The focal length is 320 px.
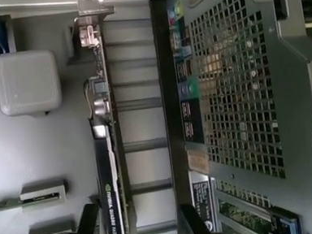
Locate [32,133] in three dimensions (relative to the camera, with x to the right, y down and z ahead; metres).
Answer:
(-0.108, 0.015, 0.271)

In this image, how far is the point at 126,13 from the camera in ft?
0.993

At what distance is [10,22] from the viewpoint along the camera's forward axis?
23.1 centimetres

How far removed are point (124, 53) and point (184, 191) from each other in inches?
5.46

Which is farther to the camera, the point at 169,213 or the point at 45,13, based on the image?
the point at 169,213

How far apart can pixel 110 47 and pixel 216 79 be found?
0.114 meters

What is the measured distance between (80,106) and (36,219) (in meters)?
0.104

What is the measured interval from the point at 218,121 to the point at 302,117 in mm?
79

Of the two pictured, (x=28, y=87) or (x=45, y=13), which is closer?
(x=28, y=87)

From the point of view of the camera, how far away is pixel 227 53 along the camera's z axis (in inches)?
8.46

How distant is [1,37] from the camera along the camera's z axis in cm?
21.6

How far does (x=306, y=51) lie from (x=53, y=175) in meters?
0.215

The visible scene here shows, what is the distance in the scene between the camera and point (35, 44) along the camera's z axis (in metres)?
0.272

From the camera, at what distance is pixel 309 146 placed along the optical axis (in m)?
0.162

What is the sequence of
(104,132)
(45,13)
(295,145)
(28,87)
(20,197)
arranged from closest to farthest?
(28,87)
(295,145)
(104,132)
(20,197)
(45,13)

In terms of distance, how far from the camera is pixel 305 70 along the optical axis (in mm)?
156

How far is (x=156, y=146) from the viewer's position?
1.014 feet

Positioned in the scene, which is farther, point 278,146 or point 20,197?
point 20,197

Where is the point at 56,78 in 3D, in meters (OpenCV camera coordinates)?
(-0.047, -0.018, 0.146)

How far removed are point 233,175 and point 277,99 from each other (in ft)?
0.240

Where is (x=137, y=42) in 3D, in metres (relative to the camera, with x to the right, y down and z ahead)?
(-0.019, -0.072, 0.305)

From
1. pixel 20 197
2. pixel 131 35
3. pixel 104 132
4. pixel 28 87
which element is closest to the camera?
pixel 28 87

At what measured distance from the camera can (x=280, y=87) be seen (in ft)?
0.567
